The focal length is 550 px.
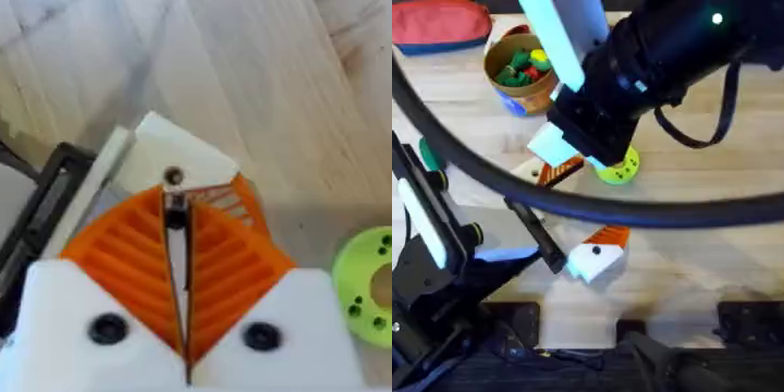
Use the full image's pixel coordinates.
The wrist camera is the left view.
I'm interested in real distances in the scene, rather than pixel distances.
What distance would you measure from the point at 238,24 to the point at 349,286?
0.718 ft

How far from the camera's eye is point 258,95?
0.432 m

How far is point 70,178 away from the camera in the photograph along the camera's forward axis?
0.253 metres

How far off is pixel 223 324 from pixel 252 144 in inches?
11.53

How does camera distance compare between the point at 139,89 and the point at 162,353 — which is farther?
the point at 139,89

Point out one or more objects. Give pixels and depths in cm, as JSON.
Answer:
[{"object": "black rail", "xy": [29, 247], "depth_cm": 25.2}]

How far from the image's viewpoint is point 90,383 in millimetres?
124

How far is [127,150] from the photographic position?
10.28 inches

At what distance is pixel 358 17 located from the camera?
425 mm

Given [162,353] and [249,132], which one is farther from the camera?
[249,132]

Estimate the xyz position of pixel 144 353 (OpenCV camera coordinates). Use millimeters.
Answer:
(-13, 38, 133)

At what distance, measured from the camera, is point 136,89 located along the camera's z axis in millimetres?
442

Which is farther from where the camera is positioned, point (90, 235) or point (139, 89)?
point (139, 89)

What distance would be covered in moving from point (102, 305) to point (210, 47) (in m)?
0.329

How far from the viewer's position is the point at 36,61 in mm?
451

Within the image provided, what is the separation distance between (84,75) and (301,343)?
1.167 ft

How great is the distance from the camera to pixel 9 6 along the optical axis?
45.4 centimetres

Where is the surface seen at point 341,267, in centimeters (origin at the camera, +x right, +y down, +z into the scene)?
(10.7, 5.2, 40.7)
